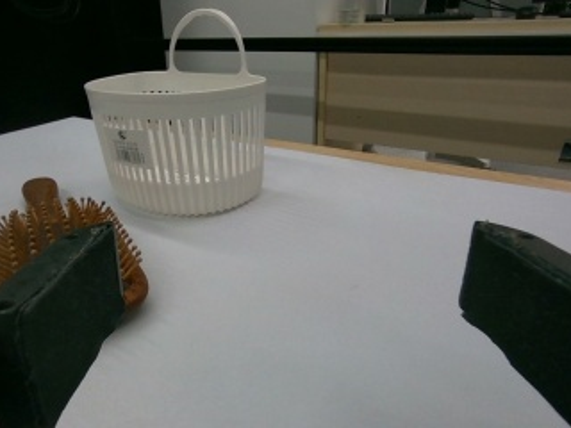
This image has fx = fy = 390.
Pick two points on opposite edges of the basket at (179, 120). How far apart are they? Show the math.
Actual span ≈ 13.8 cm
Edges: (100, 140), (264, 95)
Span in pixels = √((264 − 100)² + (140 − 95)²) = 170 px
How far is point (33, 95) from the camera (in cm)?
142.3
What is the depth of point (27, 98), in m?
1.412
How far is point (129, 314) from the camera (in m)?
0.217
